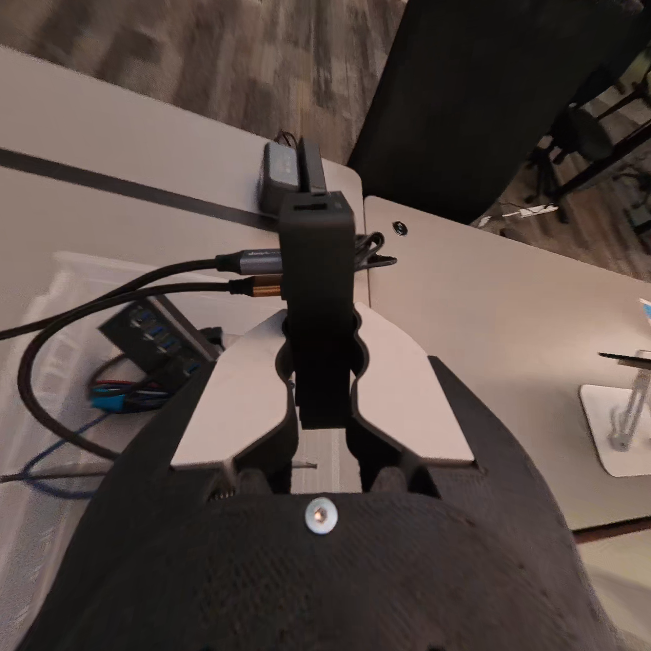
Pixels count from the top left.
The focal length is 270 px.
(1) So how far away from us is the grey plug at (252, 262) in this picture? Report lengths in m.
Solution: That's 0.113 m.
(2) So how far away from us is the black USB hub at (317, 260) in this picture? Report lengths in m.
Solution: That's 0.091 m.
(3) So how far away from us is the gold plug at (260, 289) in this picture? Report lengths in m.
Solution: That's 0.116 m.
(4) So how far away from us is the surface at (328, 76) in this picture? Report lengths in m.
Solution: That's 1.831 m.
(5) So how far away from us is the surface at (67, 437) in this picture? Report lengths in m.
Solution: That's 0.177 m.
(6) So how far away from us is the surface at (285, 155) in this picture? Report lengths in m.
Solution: That's 0.361 m.
